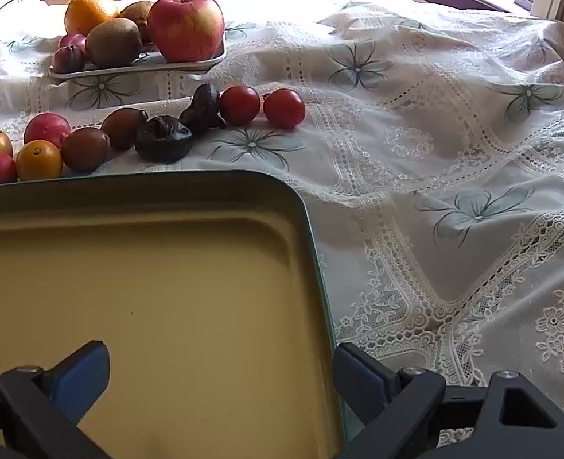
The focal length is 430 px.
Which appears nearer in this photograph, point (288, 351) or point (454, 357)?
point (454, 357)

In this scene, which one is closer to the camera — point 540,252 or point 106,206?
point 540,252

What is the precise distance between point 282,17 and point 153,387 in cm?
49.0

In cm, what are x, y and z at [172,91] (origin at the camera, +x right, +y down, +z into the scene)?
(-10.2, -13.4, 38.9)

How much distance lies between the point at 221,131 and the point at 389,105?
0.164 meters

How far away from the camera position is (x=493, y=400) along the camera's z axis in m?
0.076

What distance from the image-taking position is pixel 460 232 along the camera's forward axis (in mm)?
226

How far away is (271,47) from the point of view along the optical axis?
40.7 cm

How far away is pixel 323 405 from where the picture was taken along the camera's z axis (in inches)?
7.36

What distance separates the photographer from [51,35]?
0.441 m

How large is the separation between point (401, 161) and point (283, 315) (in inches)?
6.94

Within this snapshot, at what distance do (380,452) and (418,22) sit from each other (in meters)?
0.567

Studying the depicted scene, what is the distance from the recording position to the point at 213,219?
0.267 meters

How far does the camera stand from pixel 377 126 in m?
0.360

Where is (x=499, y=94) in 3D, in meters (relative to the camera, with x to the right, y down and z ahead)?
(0.197, -0.120, 0.335)

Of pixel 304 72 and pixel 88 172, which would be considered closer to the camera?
pixel 88 172

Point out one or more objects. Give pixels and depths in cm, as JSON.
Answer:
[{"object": "big apple", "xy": [186, 26], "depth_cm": 35.6}, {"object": "empty gold tin tray", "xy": [99, 280], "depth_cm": 23.2}, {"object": "white tray", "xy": [132, 69], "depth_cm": 38.0}, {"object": "fruits", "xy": [284, 110], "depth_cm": 34.2}]

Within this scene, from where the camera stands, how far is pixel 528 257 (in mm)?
185
